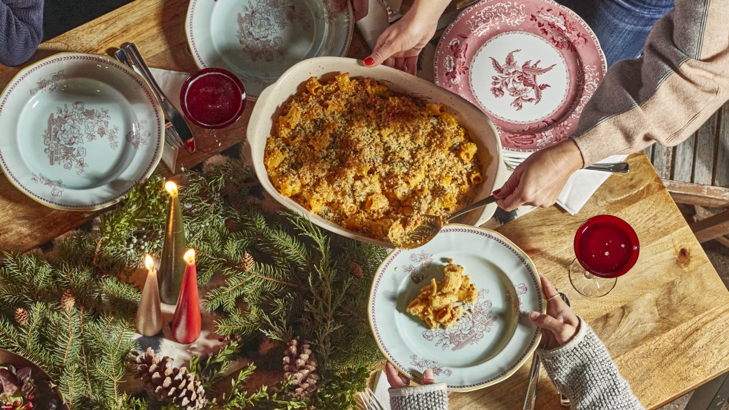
which of the silver knife at 162,98 and the lit candle at 172,249 does the camera see from farther away The silver knife.
Any idea how far the silver knife at 162,98 is from the white plate with red floral pattern at 474,332? Approximately 60.1 centimeters.
How far apart are the lit candle at 172,249 and the spot at 453,254 in real space, point to point? Somewhere around 42.3 centimeters.
Estimate the distance between the camera and the spot at 664,52. Its depth is about 92.5 centimeters.
